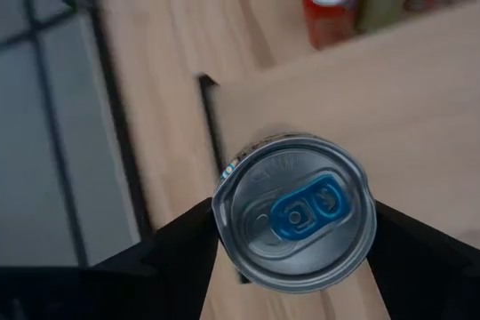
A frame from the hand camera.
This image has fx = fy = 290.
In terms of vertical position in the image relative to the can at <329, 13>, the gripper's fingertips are further down.
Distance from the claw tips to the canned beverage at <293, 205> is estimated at 0.023 m.
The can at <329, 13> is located 0.279 m from the end effector's fingertips.
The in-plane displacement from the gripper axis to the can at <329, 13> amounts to 0.059 m to the right and 0.101 m up.
